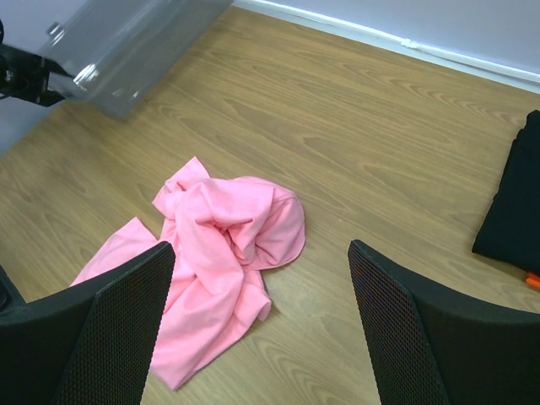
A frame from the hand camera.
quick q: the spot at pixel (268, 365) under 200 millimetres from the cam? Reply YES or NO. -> NO
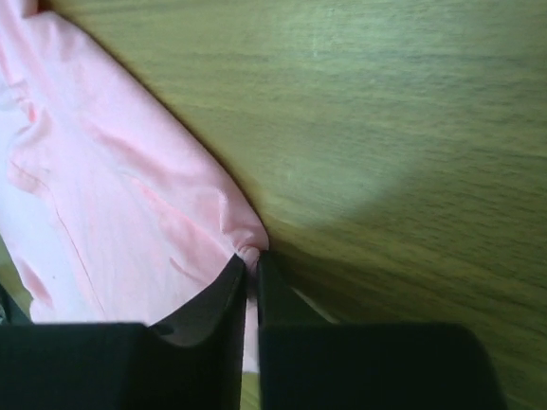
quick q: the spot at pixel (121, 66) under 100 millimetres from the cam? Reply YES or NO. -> NO
